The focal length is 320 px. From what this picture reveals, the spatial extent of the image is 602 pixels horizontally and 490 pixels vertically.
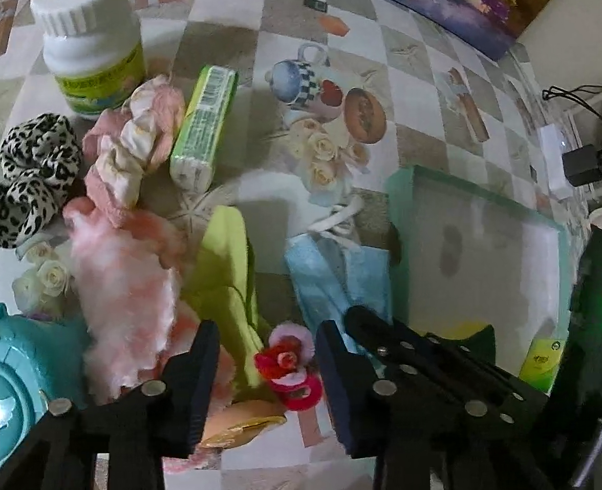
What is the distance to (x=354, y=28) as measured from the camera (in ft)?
0.845

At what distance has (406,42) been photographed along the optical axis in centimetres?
28.1

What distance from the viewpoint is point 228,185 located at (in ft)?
0.638

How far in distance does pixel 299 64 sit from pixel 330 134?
68mm

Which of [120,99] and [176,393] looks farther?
[120,99]

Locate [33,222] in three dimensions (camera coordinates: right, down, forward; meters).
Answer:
(-0.133, -0.012, 0.115)

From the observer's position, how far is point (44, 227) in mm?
147

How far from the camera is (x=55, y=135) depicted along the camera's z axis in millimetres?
137

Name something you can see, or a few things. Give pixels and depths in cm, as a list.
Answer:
- white bottle (87, 40): 10.0 cm

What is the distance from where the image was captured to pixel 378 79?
0.253m

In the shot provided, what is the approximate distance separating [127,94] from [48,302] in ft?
0.453

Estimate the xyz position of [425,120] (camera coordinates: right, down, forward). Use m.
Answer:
(0.119, -0.116, 0.264)

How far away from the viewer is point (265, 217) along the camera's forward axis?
0.200 metres

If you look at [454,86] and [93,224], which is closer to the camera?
[93,224]

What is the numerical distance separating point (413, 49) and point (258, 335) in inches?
12.80

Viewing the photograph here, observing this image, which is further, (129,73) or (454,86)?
(454,86)

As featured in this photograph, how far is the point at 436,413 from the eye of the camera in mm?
68

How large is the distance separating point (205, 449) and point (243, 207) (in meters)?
0.153
